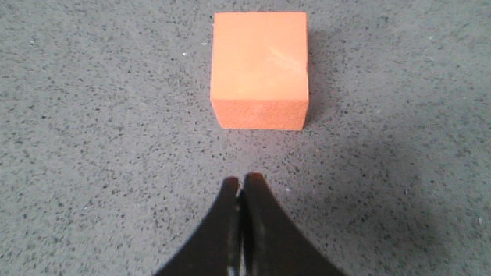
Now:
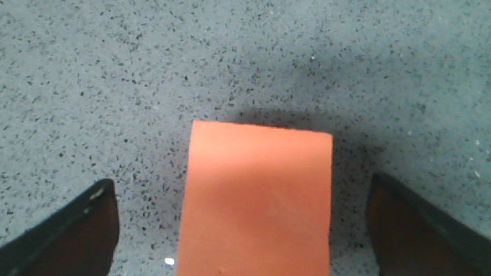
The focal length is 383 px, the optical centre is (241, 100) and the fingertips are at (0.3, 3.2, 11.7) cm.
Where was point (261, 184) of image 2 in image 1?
[261, 44]
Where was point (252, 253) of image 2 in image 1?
[257, 81]
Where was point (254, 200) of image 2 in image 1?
[257, 53]
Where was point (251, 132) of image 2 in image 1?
[253, 16]
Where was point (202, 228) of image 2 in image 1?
[225, 71]
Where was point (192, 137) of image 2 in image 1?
[214, 23]
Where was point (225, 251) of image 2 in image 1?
[241, 81]
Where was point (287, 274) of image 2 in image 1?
[280, 91]
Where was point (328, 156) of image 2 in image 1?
[304, 24]
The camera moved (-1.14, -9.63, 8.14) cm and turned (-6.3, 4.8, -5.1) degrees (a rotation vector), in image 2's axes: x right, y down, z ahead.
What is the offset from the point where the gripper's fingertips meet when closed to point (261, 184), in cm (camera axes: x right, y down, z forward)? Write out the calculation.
Same point in image 1: (261, 44)
Lens distortion: small
Corrected for the turn = (261, 44) rotated by (6.3, -4.8, 5.1) degrees = (236, 1)
Parallax in y = 1 - 184 = -183 px
Pixels from centre = 1 - 100 = -99 px
Depth = (focal length * move down - pixels from centre * move ahead) / parallax = (383 * (-9.63) - (-99) * 8.14) / (-183) = (-3688.29 - (-805.86)) / (-183) = -2882.43 / (-183) = 15.8 cm
Right of the camera = (x - centre x) * depth / focal length = (261 - 241) * 15.8 / 383 = 0.8 cm
Down from the camera = (y - centre y) * depth / focal length = (184 - 100) * 15.8 / 383 = 3.5 cm
From the fingertips = (right, down, depth) - fingertips = (0.8, 3.5, 15.8) - (0.3, 3.2, 11.7) = (0.5, 0.3, 4.1) cm
Would the fingertips close on that exact spot? no
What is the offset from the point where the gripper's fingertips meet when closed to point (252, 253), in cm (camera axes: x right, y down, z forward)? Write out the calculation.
Same point in image 1: (257, 81)
Lens distortion: small
Corrected for the turn = (257, 81) rotated by (6.3, -4.8, 5.1) degrees = (228, 39)
Parallax in y = 39 - 253 = -214 px
Pixels from centre = 39 - 100 = -61 px
Depth = (focal length * move down - pixels from centre * move ahead) / parallax = (383 * (-9.63) - (-61) * 8.14) / (-214) = (-3688.29 - (-496.54)) / (-214) = -3191.75 / (-214) = 14.9 cm
Right of the camera = (x - centre x) * depth / focal length = (252 - 241) * 14.9 / 383 = 0.4 cm
Down from the camera = (y - centre y) * depth / focal length = (253 - 100) * 14.9 / 383 = 6.0 cm
From the fingertips = (right, down, depth) - fingertips = (0.4, 6.0, 14.9) - (0.3, 3.2, 11.7) = (0.1, 2.8, 3.2) cm
Would the fingertips close on that exact spot? no
